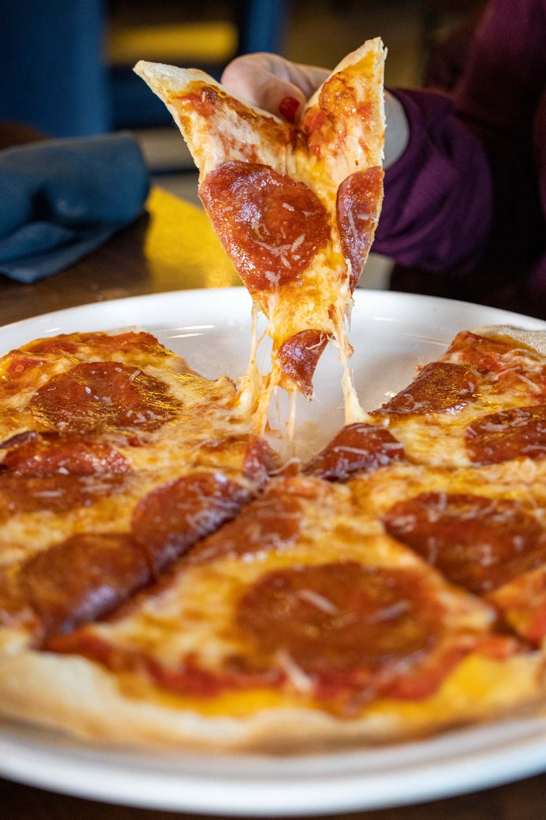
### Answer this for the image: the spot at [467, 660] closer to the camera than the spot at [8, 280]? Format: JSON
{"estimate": true}

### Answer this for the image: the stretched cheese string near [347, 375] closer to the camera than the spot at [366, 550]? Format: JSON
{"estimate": false}

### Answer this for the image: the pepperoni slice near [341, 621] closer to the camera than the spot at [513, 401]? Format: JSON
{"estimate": true}

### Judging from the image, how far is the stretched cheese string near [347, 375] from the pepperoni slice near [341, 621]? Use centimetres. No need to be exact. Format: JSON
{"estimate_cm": 14}

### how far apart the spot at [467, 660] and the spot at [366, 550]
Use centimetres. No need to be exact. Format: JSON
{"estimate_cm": 5}

